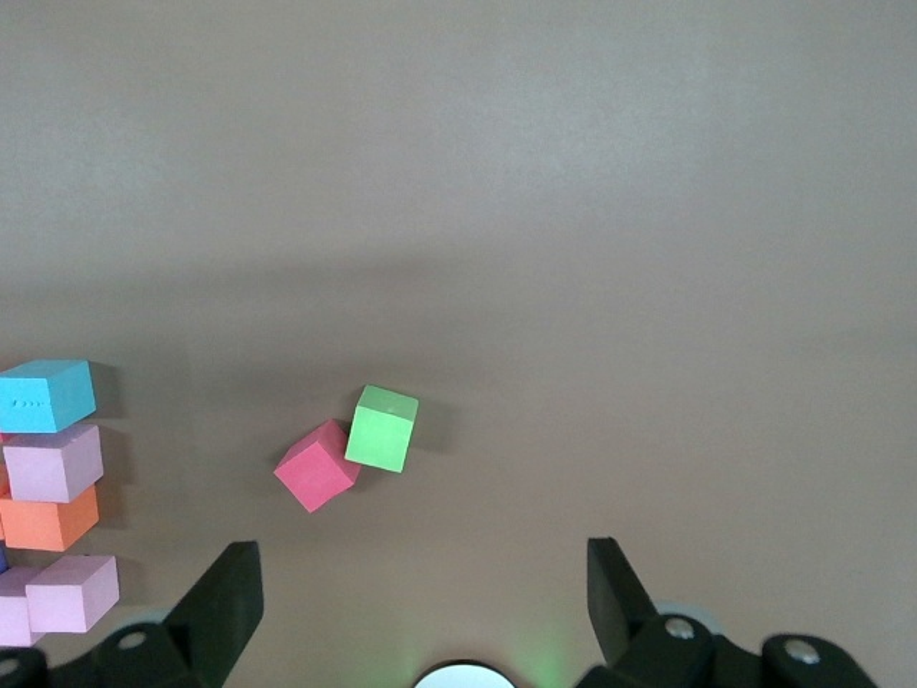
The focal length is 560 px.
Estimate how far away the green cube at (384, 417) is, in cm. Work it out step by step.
Actual size ≈ 8.0 cm
Edges: (372, 466), (391, 391)
Size in pixels = √((391 − 372)² + (466 − 391)²) = 77 px
Distance = focal length × actual size / size in pixels = 560 × 8.0 / 77 = 58.2 cm
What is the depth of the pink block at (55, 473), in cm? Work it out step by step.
Actual size ≈ 7.2 cm
Edges: (49, 435), (61, 503)
Size in pixels = √((61 − 49)² + (503 − 435)²) = 69 px
Distance = focal length × actual size / size in pixels = 560 × 7.2 / 69 = 58.4 cm
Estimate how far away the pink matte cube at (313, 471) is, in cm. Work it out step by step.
Actual size ≈ 6.8 cm
Edges: (289, 489), (344, 450)
Size in pixels = √((344 − 289)² + (489 − 450)²) = 67 px
Distance = focal length × actual size / size in pixels = 560 × 6.8 / 67 = 56.8 cm
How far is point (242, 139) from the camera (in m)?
0.54
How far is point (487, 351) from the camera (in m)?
0.59
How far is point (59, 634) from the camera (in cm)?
69.0
